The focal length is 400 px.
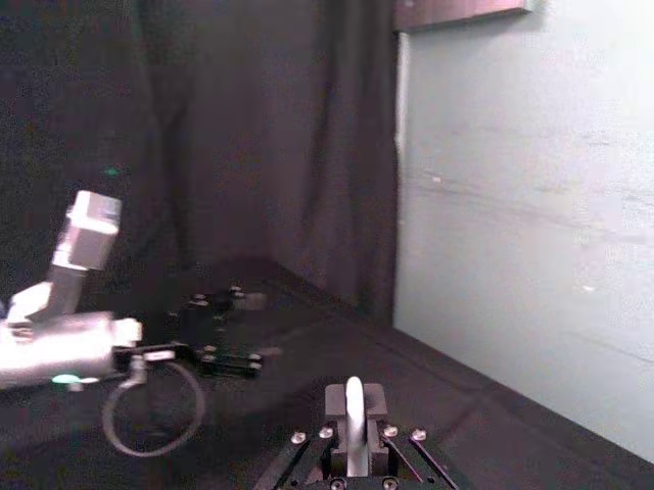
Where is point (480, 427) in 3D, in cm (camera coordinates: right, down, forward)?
(16.8, 19.8, 43.4)

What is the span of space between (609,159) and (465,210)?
26.6cm

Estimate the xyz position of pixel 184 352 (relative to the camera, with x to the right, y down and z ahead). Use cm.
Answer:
(-13.5, 10.2, 38.0)

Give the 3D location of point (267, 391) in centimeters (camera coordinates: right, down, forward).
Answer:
(-7.3, 18.0, 49.4)

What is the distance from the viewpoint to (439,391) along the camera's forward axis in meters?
0.485

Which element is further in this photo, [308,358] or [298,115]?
[298,115]

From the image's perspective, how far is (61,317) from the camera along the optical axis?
0.341 m

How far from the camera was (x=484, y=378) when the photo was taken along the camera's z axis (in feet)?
1.647

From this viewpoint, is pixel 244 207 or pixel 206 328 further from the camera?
pixel 244 207

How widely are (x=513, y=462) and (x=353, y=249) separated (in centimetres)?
62.3

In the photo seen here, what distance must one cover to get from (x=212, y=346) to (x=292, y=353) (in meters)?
0.200

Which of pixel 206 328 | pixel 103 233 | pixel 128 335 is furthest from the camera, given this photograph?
pixel 206 328

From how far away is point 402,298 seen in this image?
101.3 centimetres

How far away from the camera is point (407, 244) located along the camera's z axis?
0.963 m

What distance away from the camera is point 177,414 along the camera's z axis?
453mm

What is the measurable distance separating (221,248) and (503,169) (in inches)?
23.37

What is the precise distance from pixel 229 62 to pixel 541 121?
1.855ft

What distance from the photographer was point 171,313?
40.2cm

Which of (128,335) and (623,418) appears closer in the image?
(128,335)

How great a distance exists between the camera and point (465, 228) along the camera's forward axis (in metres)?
0.833

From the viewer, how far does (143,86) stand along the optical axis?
690 mm

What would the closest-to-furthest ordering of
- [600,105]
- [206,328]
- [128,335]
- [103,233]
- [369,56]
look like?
[103,233] → [128,335] → [206,328] → [600,105] → [369,56]

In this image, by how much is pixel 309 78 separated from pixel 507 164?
0.423 m
